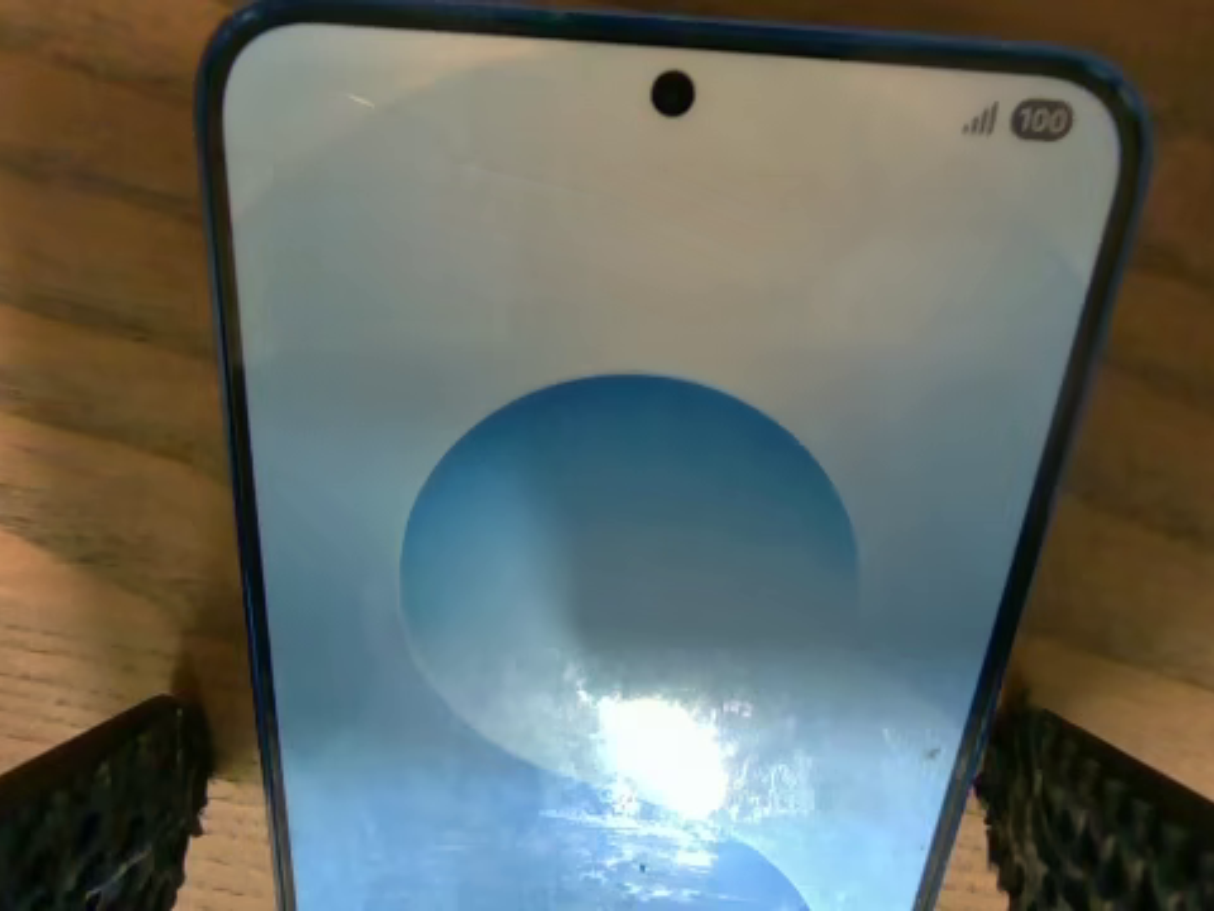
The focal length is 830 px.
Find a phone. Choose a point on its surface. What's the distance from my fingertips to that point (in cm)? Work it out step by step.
Where the fingertips would meet: pixel (594, 746), depth ≈ 9.5 cm
Phone: pixel (666, 274), depth ≈ 7.0 cm
Forward = object depth − fingertip depth = 7.0 − 9.5 = -2.5 cm
Right of the fingertips ≈ 0.6 cm
Down from the fingertips ≈ -4.9 cm
Total distance = √(forward² + right² + down²) = √((-2.5)² + 0.6² + (-4.9)²) = 5.5 cm
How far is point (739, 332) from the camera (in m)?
0.07
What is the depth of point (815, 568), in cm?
7.9
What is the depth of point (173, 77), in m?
0.07
